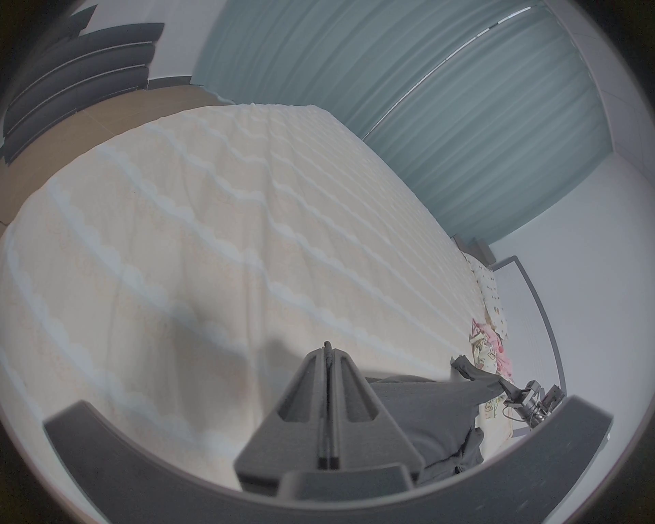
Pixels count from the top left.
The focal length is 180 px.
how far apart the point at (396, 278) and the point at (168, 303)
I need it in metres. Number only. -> 0.345
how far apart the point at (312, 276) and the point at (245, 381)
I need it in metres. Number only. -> 0.131
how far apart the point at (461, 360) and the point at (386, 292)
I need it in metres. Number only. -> 0.286
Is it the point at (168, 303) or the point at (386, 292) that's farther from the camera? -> point at (386, 292)
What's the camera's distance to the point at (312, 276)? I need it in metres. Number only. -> 0.212
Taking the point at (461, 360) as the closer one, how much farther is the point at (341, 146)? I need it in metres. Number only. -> 0.262
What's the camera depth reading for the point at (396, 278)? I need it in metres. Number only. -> 0.333
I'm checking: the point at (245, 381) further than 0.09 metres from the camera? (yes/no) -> yes
